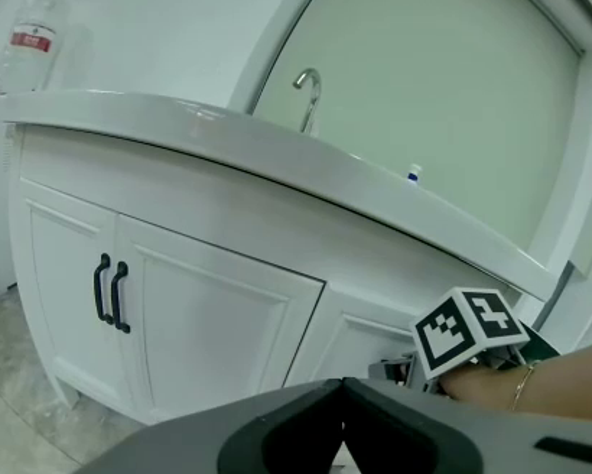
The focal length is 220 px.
farthest of point column 189, row 123 and point column 280, row 359 = Point column 280, row 359
farthest of point column 506, row 210 and point column 208, row 263 = Point column 506, row 210
point column 254, row 227 to point column 208, row 263 straight line = 8 centimeters
depth reading for point column 254, row 227 = 26 centimeters
point column 514, row 283 to point column 506, row 210 straight line = 93 centimeters
